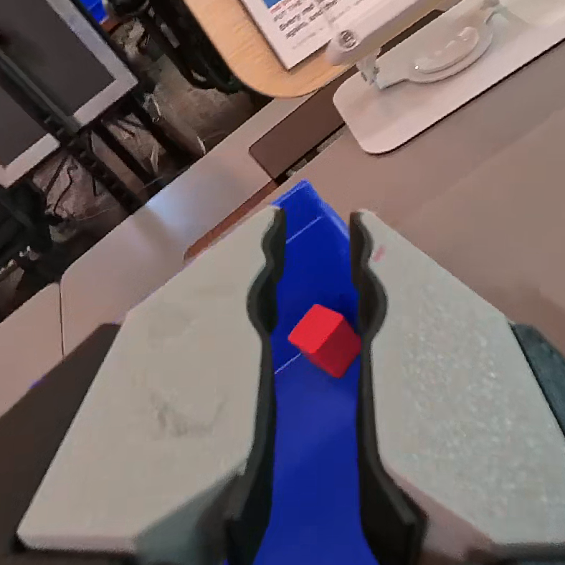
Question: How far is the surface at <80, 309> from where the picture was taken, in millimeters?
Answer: about 632 millimeters

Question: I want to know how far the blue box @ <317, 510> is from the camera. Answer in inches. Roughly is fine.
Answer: about 12 inches

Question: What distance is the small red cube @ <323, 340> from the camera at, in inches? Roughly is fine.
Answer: about 14 inches

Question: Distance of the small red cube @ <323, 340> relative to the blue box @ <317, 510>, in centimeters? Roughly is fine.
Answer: about 9 centimeters

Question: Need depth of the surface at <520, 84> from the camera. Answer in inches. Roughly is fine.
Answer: about 18 inches

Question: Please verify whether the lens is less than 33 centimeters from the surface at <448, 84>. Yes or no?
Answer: no

